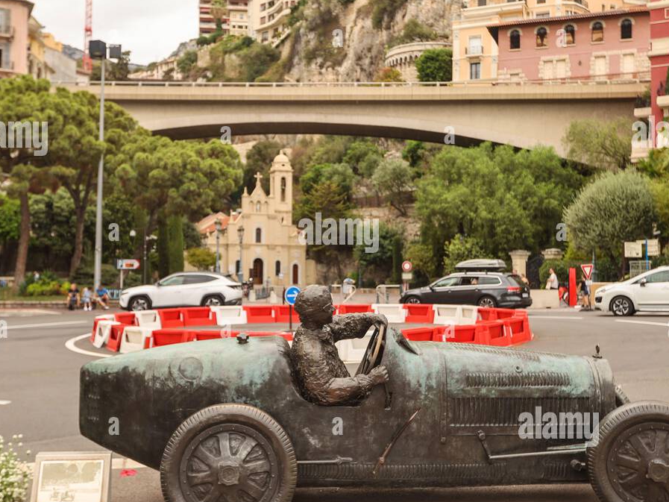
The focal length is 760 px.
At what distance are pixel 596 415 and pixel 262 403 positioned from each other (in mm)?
2209

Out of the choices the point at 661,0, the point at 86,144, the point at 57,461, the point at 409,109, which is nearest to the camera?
the point at 57,461

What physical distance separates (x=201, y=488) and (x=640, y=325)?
19.1m

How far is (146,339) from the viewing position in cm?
1390

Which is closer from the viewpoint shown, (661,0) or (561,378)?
(561,378)

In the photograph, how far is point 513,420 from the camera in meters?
4.97

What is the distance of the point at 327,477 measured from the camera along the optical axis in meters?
4.87

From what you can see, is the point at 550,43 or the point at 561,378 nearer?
the point at 561,378

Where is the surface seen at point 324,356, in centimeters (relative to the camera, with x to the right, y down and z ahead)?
(-6, 69, 497)

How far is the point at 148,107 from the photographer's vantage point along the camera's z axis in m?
56.1

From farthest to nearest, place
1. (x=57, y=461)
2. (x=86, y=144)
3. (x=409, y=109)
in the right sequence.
(x=409, y=109), (x=86, y=144), (x=57, y=461)

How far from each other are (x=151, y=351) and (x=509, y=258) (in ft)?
142

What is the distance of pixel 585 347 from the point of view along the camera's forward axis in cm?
1595

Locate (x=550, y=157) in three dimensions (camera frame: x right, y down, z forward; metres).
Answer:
(14.26, -6.19, 50.29)

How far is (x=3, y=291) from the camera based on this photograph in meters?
36.5

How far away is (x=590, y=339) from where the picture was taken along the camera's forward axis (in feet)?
58.8

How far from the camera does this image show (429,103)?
55.8 metres

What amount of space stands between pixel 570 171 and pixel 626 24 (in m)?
18.4

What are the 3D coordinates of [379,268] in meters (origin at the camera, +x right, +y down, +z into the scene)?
(4.47, 1.77, 74.77)

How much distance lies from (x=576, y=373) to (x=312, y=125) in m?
53.9

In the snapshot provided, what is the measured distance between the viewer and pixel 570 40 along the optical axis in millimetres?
63233

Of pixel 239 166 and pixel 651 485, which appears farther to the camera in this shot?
pixel 239 166

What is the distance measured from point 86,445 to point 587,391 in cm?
521
